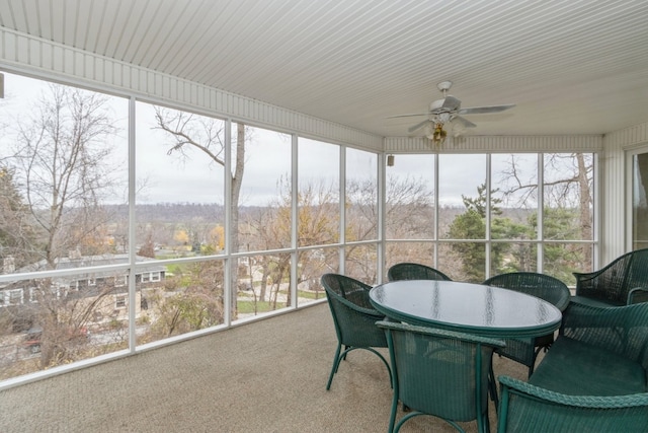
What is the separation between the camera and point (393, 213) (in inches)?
245

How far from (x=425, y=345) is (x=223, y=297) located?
9.83 ft

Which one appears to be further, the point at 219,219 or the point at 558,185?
the point at 558,185

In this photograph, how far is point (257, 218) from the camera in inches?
178

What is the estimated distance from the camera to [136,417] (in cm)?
224

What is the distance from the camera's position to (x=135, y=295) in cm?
333

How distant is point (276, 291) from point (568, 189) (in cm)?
573

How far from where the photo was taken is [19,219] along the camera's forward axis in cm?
274

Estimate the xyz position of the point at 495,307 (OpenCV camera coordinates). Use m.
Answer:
(1.24, 0.66, 2.26)

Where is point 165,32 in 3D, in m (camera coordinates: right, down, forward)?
(-1.32, -1.53, 2.60)

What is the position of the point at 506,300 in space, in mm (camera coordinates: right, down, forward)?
(1428, 657, 2434)

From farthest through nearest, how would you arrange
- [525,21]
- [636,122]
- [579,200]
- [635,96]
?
[579,200]
[636,122]
[635,96]
[525,21]

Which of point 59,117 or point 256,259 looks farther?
point 256,259

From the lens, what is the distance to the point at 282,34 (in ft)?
8.41

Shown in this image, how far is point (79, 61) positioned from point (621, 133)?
25.7ft

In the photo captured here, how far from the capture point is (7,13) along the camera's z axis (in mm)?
2355

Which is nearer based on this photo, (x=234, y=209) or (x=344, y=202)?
(x=234, y=209)

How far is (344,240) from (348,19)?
3.74 m

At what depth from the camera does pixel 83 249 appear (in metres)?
3.04

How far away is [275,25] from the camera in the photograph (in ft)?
8.01

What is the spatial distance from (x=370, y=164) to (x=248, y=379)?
173 inches

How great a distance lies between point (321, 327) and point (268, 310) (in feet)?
3.05

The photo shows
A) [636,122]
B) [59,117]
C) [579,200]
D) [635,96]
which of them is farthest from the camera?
[579,200]
